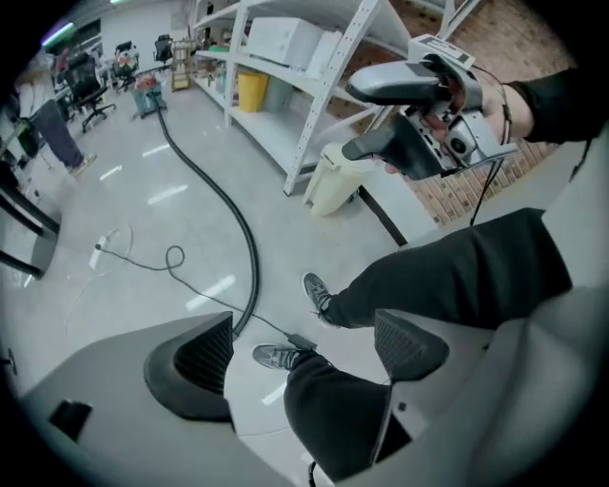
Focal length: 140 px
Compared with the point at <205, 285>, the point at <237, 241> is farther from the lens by 14.2 cm.
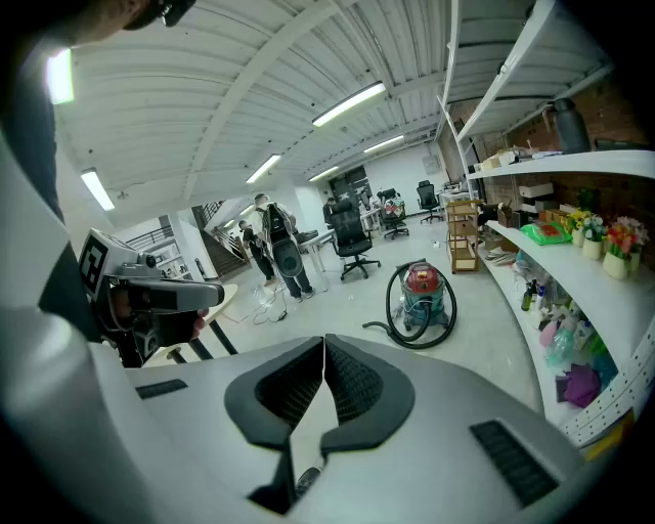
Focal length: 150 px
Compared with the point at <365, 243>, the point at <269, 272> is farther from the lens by 95.5 cm.
